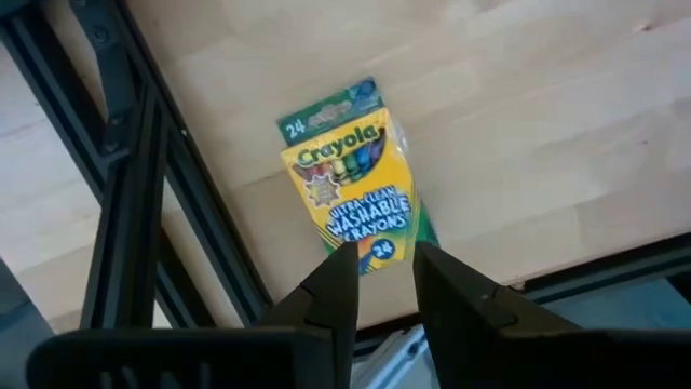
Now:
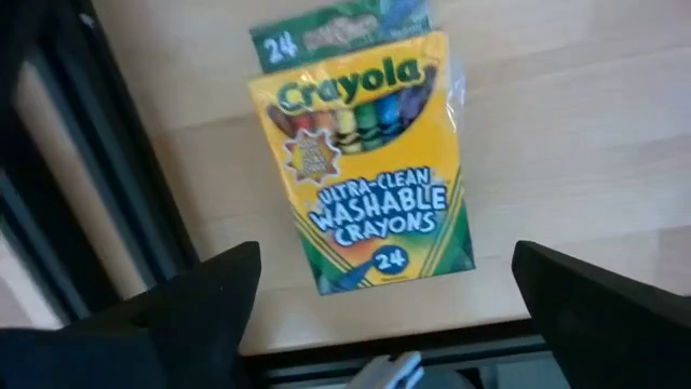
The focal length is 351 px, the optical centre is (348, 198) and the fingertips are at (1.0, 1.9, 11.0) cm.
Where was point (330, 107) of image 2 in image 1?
[328, 159]
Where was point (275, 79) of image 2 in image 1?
[295, 148]
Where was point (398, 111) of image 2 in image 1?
[368, 156]
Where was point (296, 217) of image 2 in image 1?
[319, 230]
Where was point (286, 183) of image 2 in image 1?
[309, 209]
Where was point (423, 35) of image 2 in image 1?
[375, 110]
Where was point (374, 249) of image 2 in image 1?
[371, 243]
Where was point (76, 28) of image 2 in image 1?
[180, 140]
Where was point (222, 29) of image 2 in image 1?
[260, 123]
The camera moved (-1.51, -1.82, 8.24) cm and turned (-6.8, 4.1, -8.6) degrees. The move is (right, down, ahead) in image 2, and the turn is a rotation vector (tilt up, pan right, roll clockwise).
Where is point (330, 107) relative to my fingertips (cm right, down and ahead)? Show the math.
Match in image 1: (328, 159)
Lens distortion: small
Without the rotation = (328, 159) rotated by (6.8, -4.1, 8.6) degrees = (311, 111)
Parallax in x = 311 - 330 = -19 px
Pixels from centre = 311 - 348 = -37 px
Depth = (focal length * move right - pixels from centre * move ahead) / parallax = (351 * (-1.51) - (-37) * 8.24) / (-19) = (-530.01 - (-304.88)) / (-19) = -225.13 / (-19) = 11.8 cm
Right of the camera = (x - centre x) * depth / focal length = (330 - 348) * 11.8 / 351 = -0.6 cm
Down from the camera = (y - centre y) * depth / focal length = (107 - 198) * 11.8 / 351 = -3.1 cm
From the fingertips = (right, down, depth) - fingertips = (-0.6, -3.1, 11.8) - (1.0, 1.9, 11.0) = (-1.6, -5.0, 0.8) cm
Between the fingers? no
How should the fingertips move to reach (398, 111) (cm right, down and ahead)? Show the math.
Match in image 1: (368, 156)
Lens distortion: small
Without the rotation = (368, 156) rotated by (6.8, -4.1, 8.6) degrees = (352, 115)
Parallax in x = 352 - 398 = -46 px
Pixels from centre = 352 - 348 = 4 px
Depth = (focal length * move right - pixels from centre * move ahead) / parallax = (351 * (-1.51) - 4 * 8.24) / (-46) = (-530.01 - 32.96) / (-46) = -562.97 / (-46) = 12.2 cm
Right of the camera = (x - centre x) * depth / focal length = (398 - 348) * 12.2 / 351 = 1.7 cm
Down from the camera = (y - centre y) * depth / focal length = (111 - 198) * 12.2 / 351 = -3.0 cm
From the fingertips = (right, down, depth) - fingertips = (1.7, -3.0, 12.2) - (1.0, 1.9, 11.0) = (0.7, -4.9, 1.2) cm
Between the fingers? no
